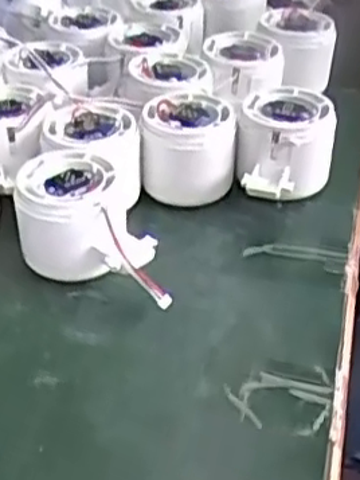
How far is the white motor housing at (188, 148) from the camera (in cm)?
49.8
